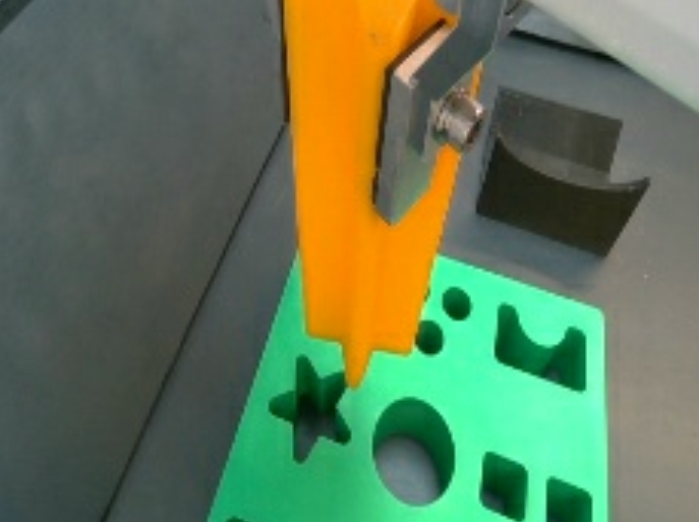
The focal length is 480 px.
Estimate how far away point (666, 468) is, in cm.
34.6
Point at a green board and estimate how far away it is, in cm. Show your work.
Position in the image: (502, 389)
Opposite edges: (236, 441), (605, 441)
Size in the image = 605 - 236 = 369 px
Real size ≈ 23.9 cm
Distance from the camera = focal length × real size / size in the image = 480 × 23.9 / 369 = 31.1 cm
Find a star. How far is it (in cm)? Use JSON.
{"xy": [312, 410], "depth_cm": 36.5}
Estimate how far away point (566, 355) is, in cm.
36.2
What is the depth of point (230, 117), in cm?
46.0
